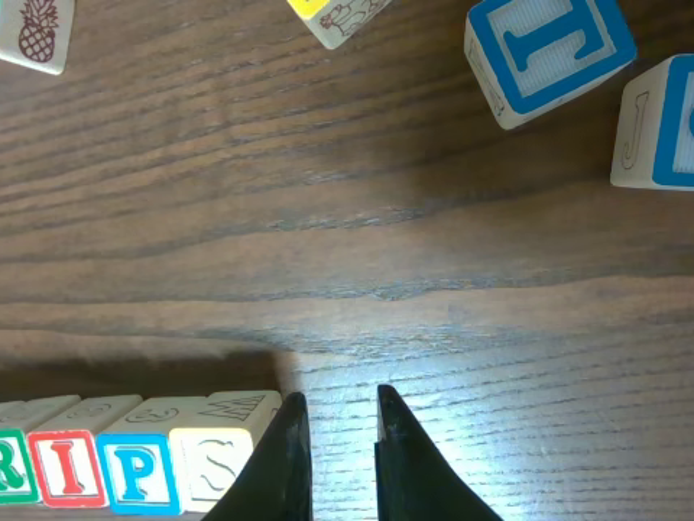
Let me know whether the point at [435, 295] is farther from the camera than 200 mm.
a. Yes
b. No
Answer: b
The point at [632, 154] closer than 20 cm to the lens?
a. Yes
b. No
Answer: a
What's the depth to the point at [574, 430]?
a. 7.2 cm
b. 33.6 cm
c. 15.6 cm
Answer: c
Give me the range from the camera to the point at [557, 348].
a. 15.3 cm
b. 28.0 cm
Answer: a
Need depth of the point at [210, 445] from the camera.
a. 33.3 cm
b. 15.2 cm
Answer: b
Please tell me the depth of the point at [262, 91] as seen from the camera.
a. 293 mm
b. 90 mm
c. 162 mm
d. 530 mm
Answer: c
